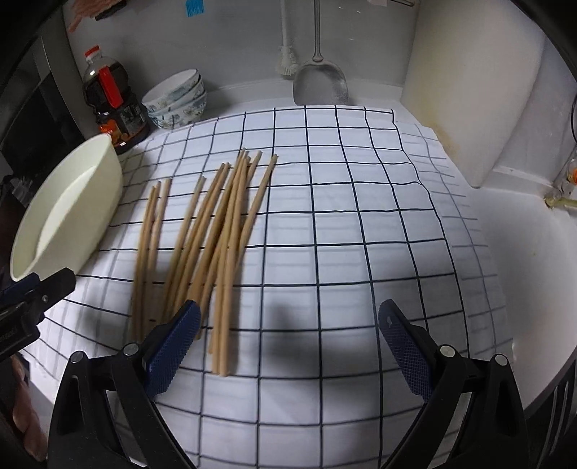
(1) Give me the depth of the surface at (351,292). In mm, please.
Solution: 181
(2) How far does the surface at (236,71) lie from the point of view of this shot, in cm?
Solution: 33.1
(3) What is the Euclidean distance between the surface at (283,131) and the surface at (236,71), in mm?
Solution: 208
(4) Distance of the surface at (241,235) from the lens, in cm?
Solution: 21.3
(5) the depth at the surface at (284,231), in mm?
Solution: 216
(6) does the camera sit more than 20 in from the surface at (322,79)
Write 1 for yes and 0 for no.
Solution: 0
